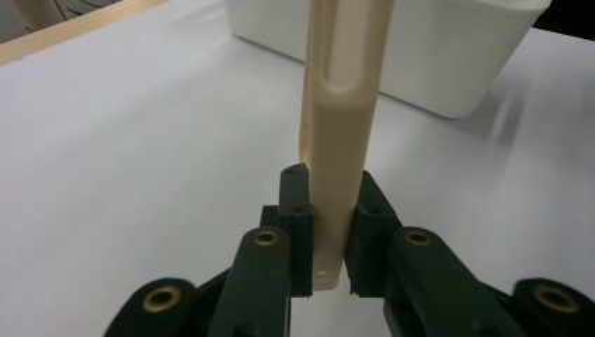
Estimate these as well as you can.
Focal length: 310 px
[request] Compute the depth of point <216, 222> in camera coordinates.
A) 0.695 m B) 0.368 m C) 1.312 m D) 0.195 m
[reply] D) 0.195 m
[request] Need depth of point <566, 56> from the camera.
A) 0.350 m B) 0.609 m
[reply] A) 0.350 m
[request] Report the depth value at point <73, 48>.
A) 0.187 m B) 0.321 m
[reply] B) 0.321 m
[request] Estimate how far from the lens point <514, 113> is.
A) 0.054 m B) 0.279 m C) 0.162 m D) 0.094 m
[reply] B) 0.279 m
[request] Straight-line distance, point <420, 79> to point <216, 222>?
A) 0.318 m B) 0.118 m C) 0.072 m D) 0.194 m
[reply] D) 0.194 m
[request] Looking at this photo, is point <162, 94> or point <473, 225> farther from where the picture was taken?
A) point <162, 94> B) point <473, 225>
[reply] A) point <162, 94>
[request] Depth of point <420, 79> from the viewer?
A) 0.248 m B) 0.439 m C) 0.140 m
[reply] A) 0.248 m
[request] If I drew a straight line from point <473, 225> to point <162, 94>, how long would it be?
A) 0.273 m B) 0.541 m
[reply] A) 0.273 m
